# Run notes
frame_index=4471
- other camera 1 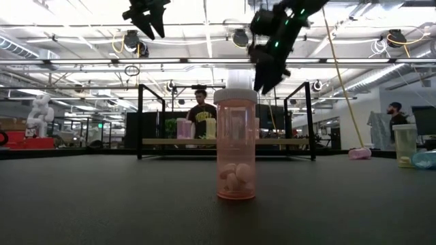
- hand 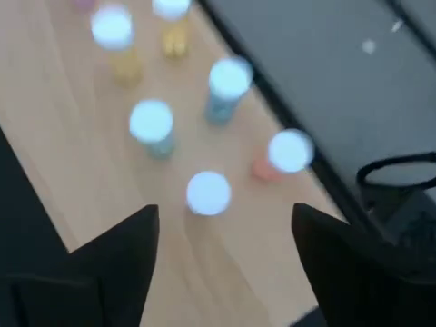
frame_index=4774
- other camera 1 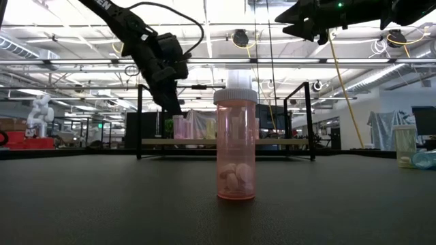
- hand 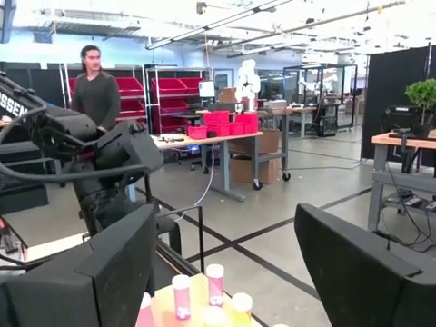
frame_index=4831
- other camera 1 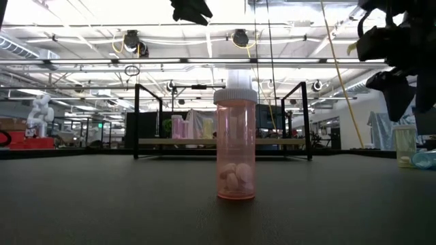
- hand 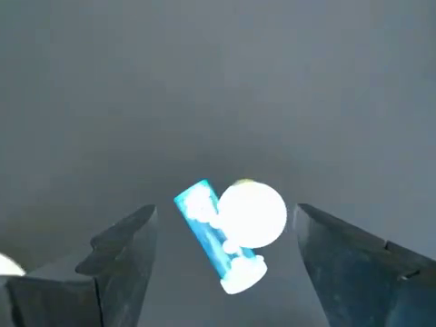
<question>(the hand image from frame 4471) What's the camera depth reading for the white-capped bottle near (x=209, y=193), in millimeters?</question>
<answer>176 mm</answer>
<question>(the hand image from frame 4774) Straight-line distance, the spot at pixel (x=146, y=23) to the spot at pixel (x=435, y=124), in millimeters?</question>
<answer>4575 mm</answer>
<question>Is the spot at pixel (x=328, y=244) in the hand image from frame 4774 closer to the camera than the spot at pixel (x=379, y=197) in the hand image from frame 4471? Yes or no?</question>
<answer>yes</answer>
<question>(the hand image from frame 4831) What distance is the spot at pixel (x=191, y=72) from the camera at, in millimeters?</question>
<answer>181 mm</answer>
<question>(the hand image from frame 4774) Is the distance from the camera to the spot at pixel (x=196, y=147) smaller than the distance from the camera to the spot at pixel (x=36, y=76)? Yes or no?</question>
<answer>no</answer>
